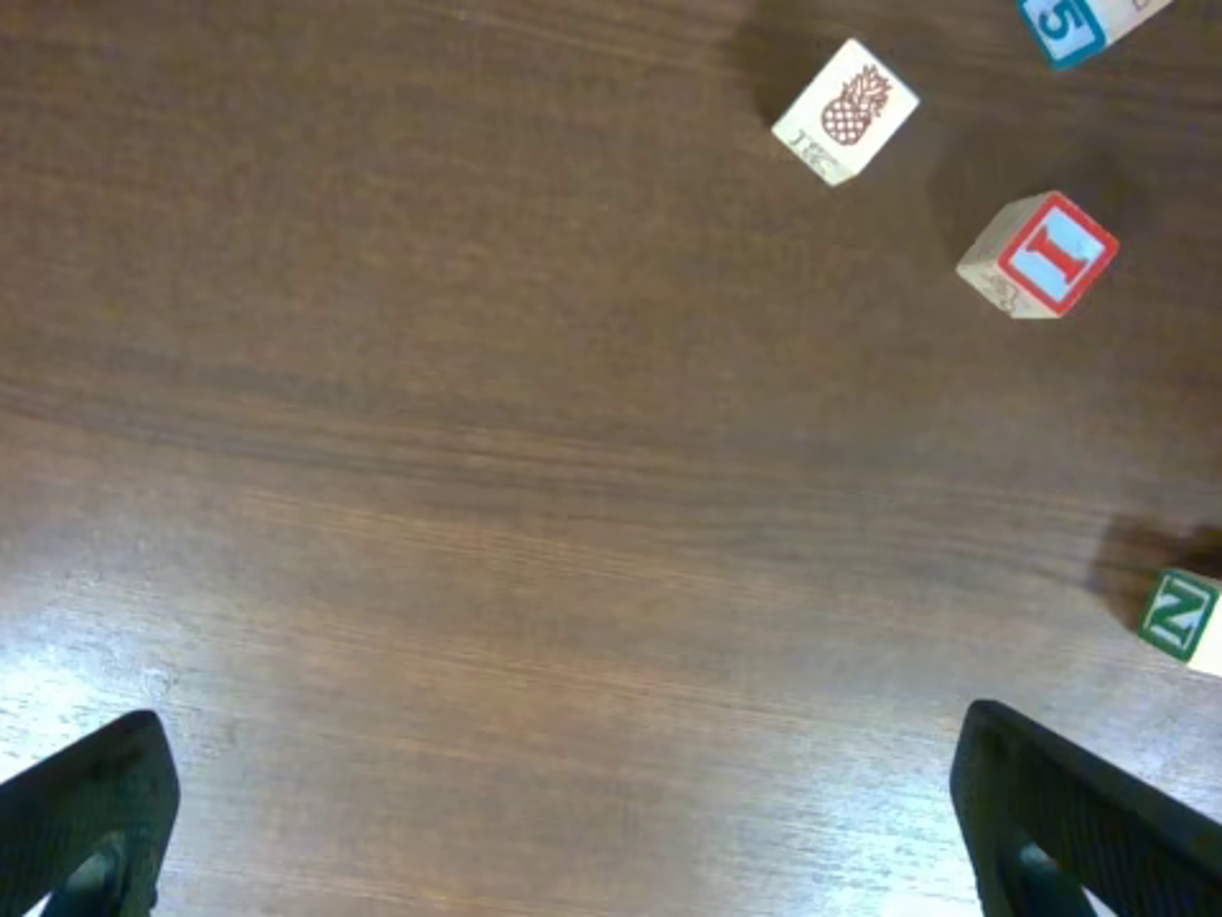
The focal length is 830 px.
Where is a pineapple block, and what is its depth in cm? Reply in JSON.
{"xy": [854, 105], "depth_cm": 26.1}
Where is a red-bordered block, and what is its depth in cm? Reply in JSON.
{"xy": [1057, 255], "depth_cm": 26.6}
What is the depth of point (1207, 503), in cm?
31.0
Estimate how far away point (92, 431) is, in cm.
31.4
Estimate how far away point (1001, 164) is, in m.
0.291
